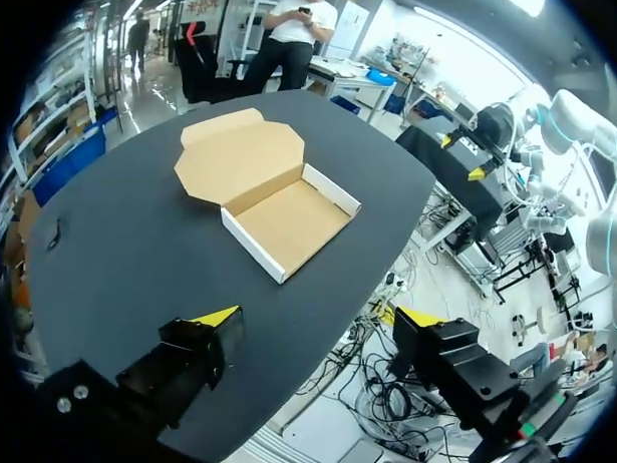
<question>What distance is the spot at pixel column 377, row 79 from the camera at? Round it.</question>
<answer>153 centimetres</answer>
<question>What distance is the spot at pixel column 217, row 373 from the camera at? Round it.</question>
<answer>7 centimetres</answer>
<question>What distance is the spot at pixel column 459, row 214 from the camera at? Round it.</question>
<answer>112 centimetres</answer>
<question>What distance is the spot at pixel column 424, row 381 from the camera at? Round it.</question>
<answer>6 centimetres</answer>
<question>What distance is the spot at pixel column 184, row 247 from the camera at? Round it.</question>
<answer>29 centimetres</answer>
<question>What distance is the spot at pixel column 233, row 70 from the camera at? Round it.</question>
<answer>147 centimetres</answer>
